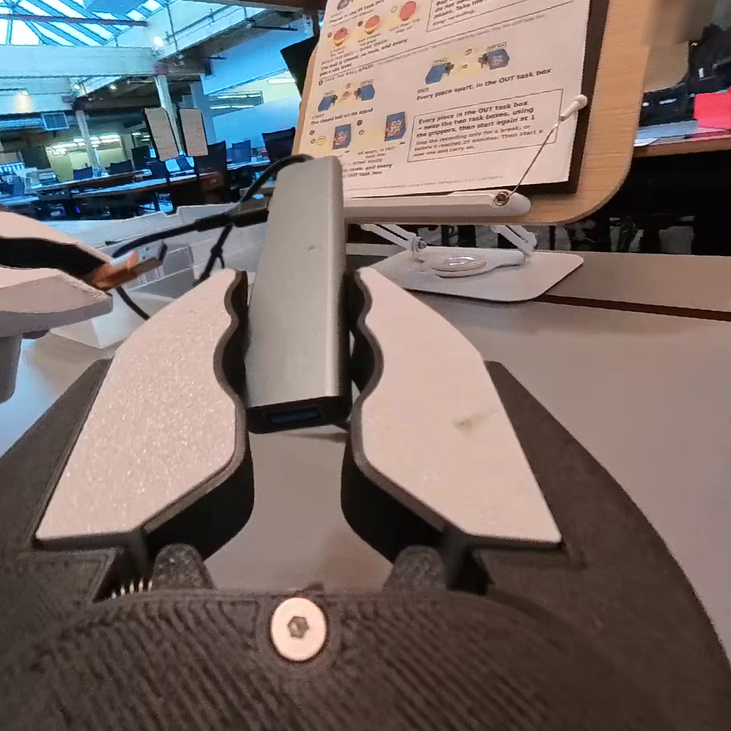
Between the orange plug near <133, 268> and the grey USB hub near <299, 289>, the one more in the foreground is the grey USB hub.
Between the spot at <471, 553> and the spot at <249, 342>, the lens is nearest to the spot at <471, 553>.
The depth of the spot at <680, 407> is 292 mm.
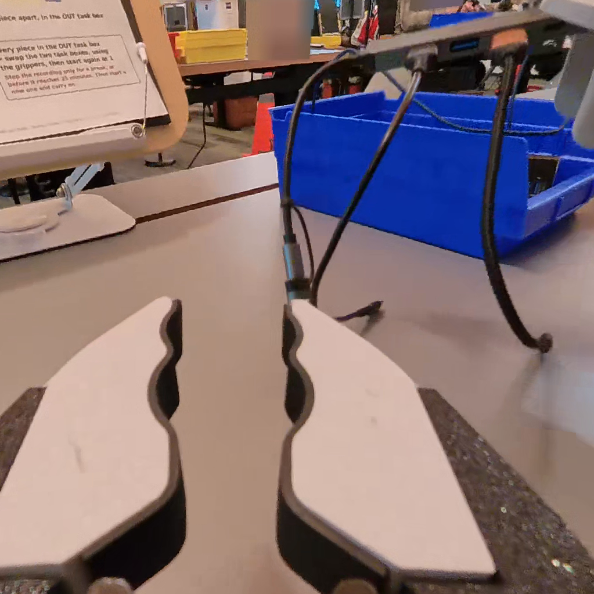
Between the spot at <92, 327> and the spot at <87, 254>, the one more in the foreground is the spot at <92, 327>.
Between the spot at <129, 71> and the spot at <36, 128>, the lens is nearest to the spot at <36, 128>.
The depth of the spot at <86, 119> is 411 mm.
